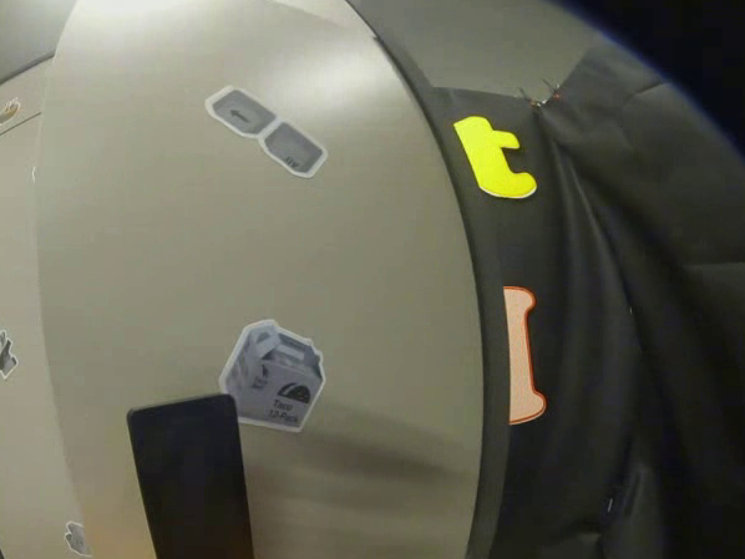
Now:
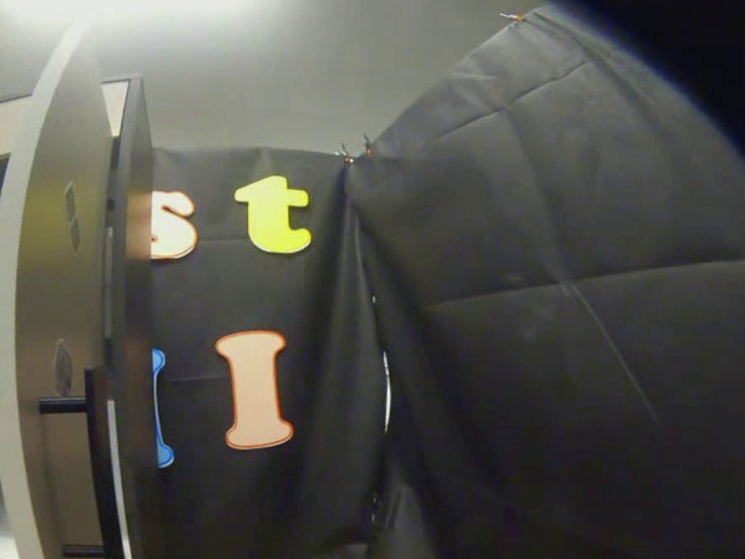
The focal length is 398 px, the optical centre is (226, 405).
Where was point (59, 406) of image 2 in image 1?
moved
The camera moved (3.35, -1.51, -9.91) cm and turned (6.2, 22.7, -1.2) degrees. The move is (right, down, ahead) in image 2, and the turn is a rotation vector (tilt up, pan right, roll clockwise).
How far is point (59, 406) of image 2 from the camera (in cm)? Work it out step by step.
Match in image 1: it moved, so can't triangulate
Depth ≈ 19.0 cm
